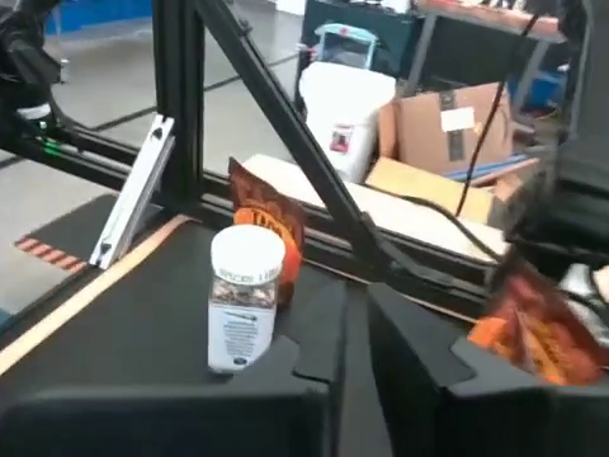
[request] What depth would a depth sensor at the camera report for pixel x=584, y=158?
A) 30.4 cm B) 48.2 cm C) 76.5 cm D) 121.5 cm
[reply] A
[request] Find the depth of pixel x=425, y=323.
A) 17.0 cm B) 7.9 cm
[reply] B
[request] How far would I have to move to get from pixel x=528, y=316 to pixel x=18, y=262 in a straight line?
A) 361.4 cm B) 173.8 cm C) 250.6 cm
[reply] B
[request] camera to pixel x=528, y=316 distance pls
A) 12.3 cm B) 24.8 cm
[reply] B
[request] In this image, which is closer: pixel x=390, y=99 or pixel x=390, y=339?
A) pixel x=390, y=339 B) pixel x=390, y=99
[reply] A
